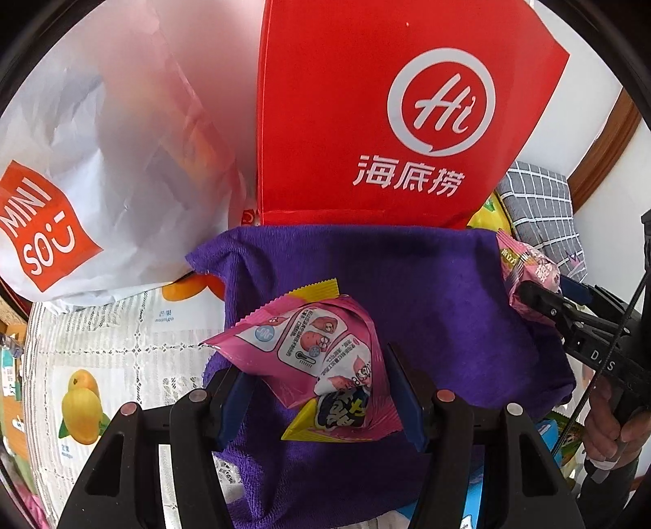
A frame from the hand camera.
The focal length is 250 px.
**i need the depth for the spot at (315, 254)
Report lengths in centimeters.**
20.0 cm

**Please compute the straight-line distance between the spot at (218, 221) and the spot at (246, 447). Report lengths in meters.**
0.156 m

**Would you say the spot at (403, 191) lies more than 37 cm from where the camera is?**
No

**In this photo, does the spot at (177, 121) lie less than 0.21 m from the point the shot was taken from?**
Yes

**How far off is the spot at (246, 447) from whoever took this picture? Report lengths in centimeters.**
10.6 cm

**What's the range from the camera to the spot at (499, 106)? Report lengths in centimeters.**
10.8 cm

